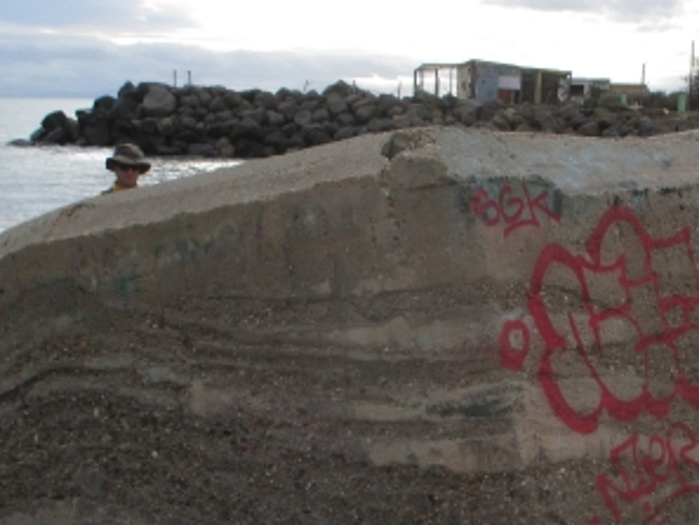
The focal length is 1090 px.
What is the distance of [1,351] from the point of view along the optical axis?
3.78m

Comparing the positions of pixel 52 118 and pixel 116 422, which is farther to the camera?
pixel 52 118

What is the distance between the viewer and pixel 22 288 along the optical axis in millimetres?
3719

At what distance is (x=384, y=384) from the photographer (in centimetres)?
285

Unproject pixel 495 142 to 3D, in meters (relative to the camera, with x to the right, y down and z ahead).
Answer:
(0.41, -0.33, 3.07)

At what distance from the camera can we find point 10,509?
3.78 meters

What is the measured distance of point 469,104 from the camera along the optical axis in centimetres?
3748

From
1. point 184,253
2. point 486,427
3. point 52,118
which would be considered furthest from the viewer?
point 52,118

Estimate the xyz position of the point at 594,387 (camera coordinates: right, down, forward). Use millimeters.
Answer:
(658, 333, 2868)

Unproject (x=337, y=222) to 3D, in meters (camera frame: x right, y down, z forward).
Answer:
(-0.03, -0.10, 2.95)

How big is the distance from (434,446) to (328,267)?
1.90ft

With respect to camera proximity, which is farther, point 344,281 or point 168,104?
point 168,104

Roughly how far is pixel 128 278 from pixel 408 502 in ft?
3.97

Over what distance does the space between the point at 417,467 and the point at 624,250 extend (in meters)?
0.88

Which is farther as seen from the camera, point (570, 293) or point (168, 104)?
point (168, 104)

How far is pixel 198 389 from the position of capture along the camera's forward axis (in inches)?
128

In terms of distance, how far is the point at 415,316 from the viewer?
2.83m

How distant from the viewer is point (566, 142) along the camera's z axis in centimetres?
324

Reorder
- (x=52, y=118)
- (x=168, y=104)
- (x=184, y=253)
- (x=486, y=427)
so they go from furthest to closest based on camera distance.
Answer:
(x=52, y=118) → (x=168, y=104) → (x=184, y=253) → (x=486, y=427)

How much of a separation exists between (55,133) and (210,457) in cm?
4498

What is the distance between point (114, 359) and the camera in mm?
3471

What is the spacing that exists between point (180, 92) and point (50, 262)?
123ft

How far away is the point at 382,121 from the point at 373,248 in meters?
31.3
